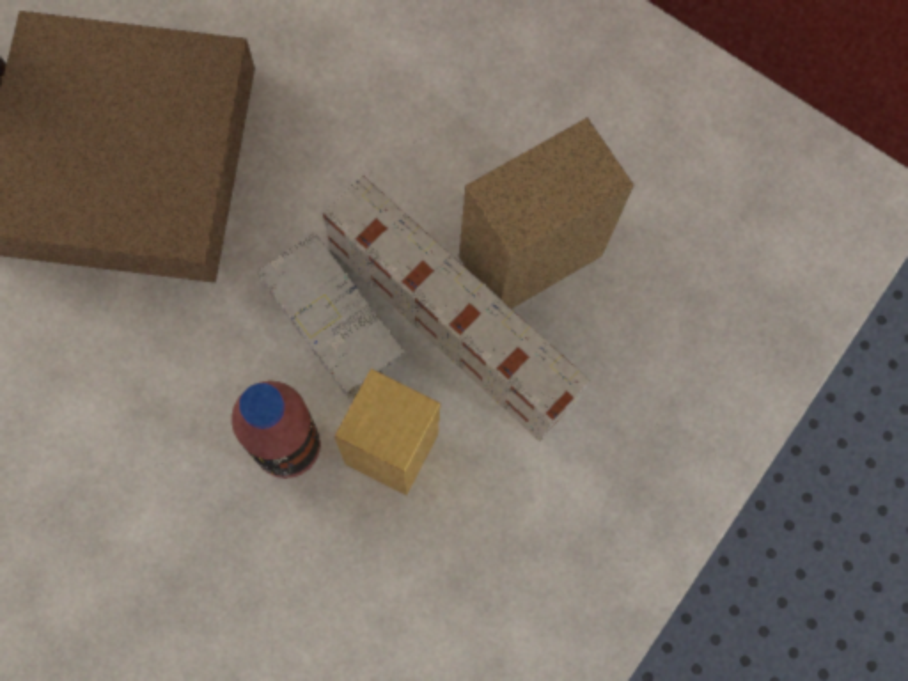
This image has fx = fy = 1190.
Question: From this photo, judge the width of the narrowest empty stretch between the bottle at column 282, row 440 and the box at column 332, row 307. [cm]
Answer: 3.4cm.

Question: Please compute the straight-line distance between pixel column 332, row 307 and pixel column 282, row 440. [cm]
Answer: 16.7cm.

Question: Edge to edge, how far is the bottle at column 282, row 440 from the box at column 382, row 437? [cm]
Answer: 2.3cm.

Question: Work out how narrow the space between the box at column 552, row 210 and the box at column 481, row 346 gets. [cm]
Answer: 0.9cm.

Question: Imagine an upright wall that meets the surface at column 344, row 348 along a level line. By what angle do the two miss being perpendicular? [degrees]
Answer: 0°.

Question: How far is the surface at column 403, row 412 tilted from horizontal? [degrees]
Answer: 0°.

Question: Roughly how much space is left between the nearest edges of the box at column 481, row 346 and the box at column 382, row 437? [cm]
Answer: 5.4cm.

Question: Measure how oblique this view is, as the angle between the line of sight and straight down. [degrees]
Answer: 15°.

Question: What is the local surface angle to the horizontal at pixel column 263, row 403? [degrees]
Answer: 0°.

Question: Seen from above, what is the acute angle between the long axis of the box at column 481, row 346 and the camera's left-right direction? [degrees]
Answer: 43°.

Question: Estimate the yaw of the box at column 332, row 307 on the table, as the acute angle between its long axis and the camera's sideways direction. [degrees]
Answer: 53°.

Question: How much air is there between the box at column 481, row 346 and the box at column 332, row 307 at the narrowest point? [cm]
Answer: 0.5cm.

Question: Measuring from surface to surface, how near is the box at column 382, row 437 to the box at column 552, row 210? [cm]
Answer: 11.3cm.

